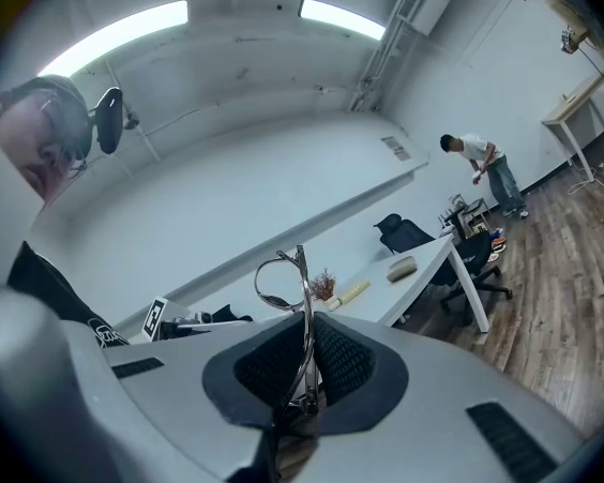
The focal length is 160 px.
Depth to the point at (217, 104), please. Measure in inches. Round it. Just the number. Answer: 54
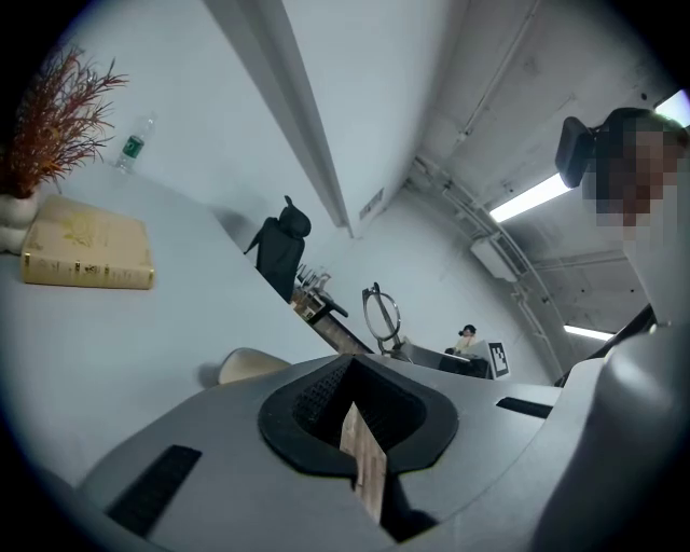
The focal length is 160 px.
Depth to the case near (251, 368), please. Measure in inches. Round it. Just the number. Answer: 8
